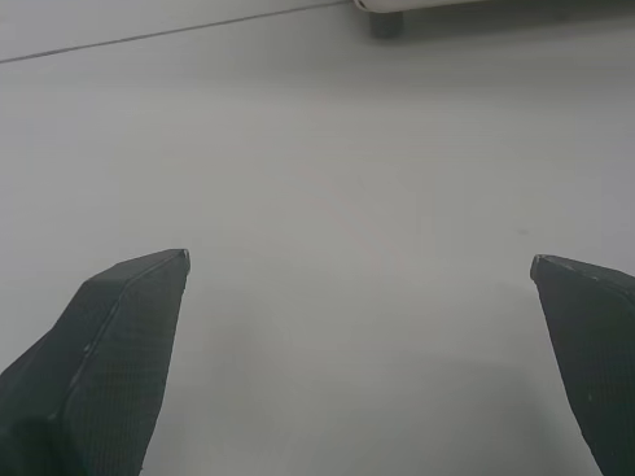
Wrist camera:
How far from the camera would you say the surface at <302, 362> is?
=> 4.5 inches
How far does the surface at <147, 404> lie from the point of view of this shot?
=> 3.0 inches
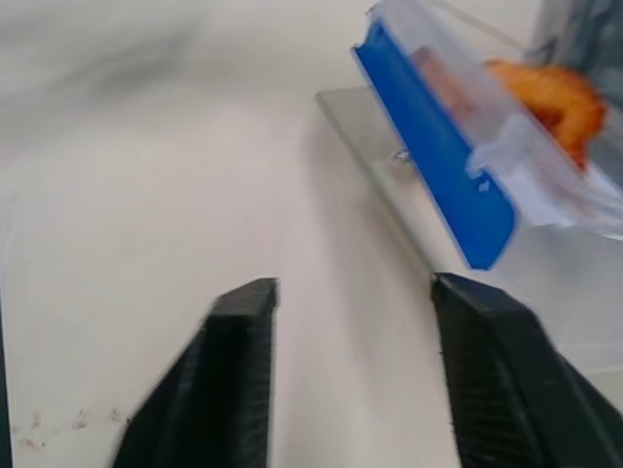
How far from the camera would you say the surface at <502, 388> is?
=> 2.6 inches
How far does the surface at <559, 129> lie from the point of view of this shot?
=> 9.8 inches
